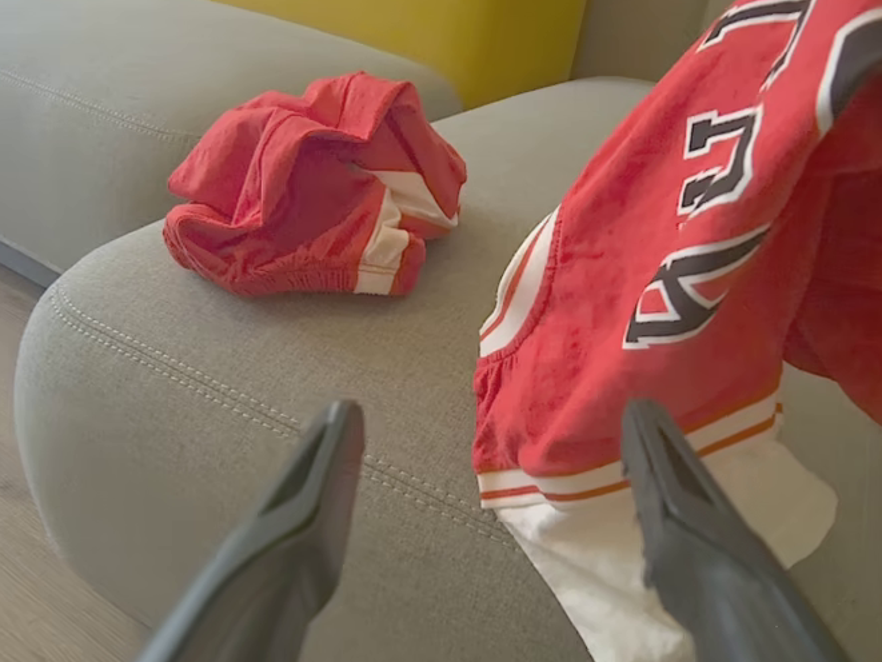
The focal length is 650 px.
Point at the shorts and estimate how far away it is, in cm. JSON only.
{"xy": [315, 188], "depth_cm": 37.5}
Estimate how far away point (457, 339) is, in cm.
38.3
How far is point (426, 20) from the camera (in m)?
1.099
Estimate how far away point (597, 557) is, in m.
0.270
